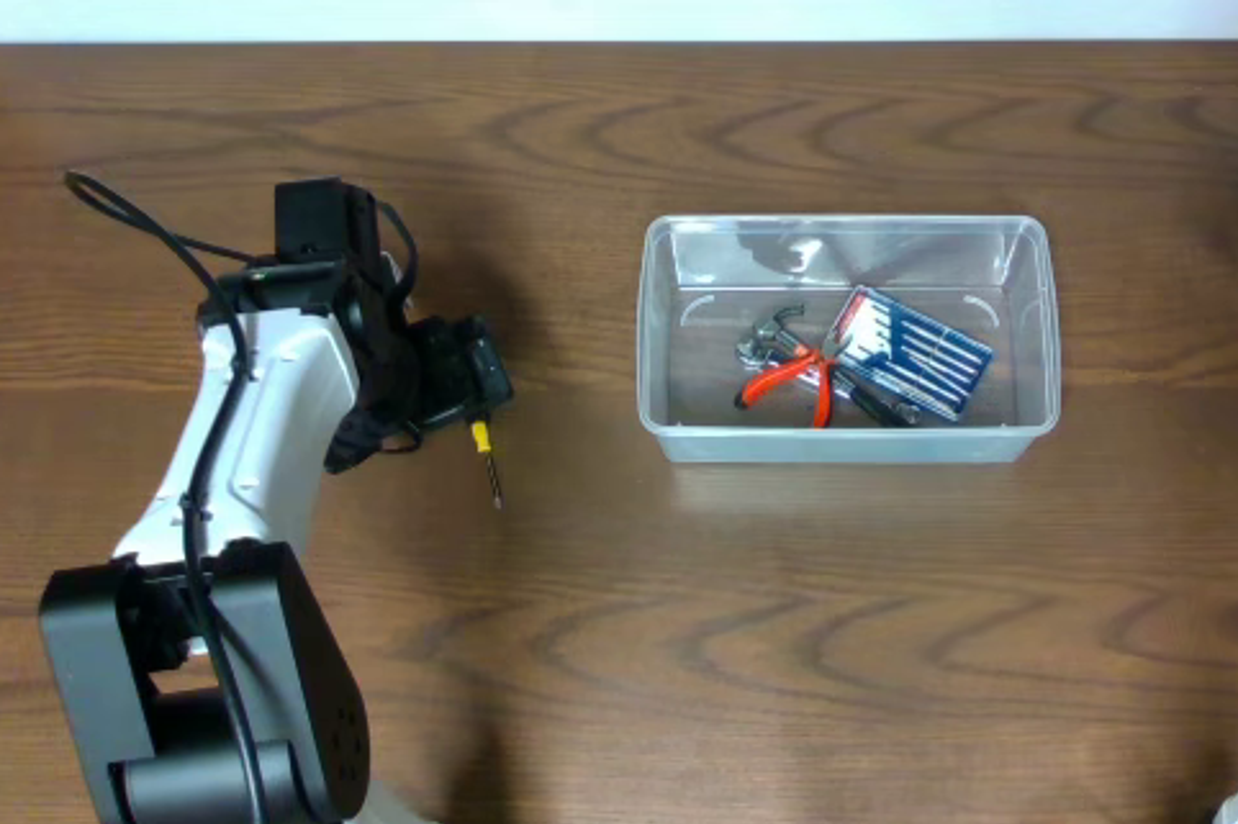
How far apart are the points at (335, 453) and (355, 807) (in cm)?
37.4
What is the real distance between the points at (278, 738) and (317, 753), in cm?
1.6
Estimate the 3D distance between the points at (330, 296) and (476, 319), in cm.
22.4
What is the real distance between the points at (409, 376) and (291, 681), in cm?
32.8
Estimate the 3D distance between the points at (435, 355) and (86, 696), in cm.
38.4
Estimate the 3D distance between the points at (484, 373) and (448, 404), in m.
0.037
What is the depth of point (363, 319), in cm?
62.8
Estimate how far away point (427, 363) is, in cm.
78.4
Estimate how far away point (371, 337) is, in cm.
63.8
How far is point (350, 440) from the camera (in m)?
0.790
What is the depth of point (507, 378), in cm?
80.9
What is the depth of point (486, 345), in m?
0.814
